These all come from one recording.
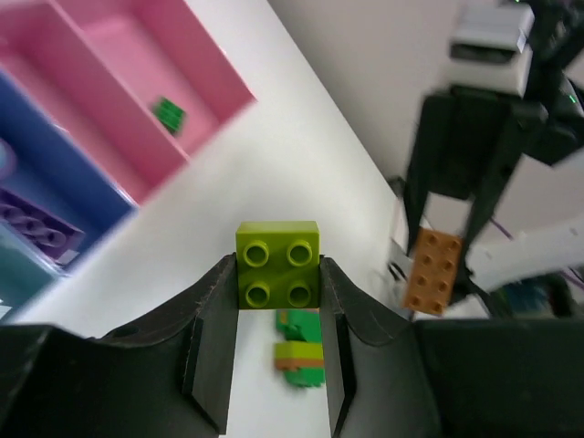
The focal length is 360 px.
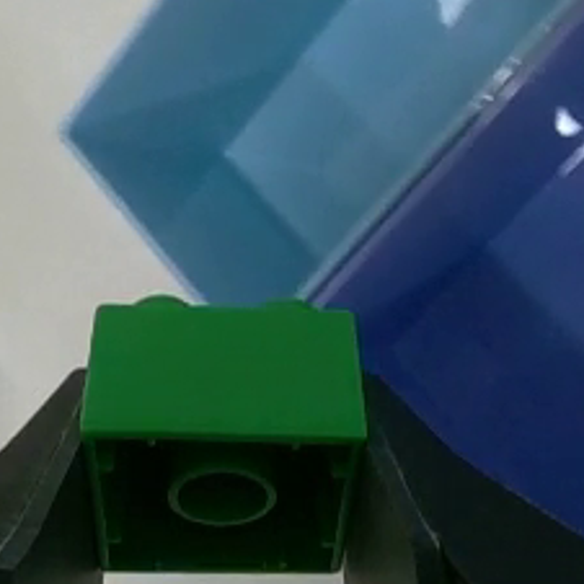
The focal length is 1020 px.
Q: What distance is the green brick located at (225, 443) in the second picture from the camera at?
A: Around 11.9 cm.
